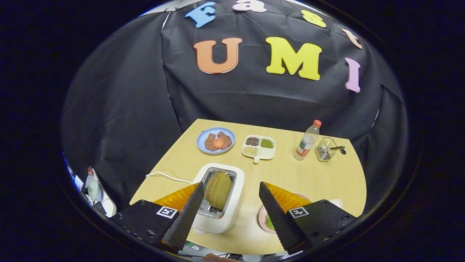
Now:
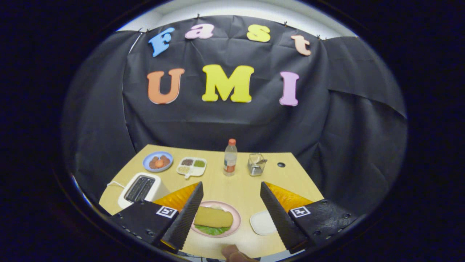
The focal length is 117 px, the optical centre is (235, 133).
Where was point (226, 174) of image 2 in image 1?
[297, 157]
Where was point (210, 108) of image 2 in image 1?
[275, 82]
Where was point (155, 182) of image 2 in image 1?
[238, 177]
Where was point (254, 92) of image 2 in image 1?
[322, 72]
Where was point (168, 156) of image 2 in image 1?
[228, 133]
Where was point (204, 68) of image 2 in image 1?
[267, 39]
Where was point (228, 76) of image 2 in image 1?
[296, 51]
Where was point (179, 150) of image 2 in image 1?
[239, 125]
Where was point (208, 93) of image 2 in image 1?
[273, 65]
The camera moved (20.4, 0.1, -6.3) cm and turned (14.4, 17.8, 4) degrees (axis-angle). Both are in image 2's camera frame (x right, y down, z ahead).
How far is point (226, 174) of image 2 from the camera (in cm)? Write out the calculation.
In image 1: (297, 157)
Lens distortion: too large to triangulate
Depth by eye ≈ 57.6 cm
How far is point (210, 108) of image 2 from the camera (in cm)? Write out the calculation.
In image 1: (275, 82)
Lens distortion: too large to triangulate
Depth by eye ≈ 81.4 cm
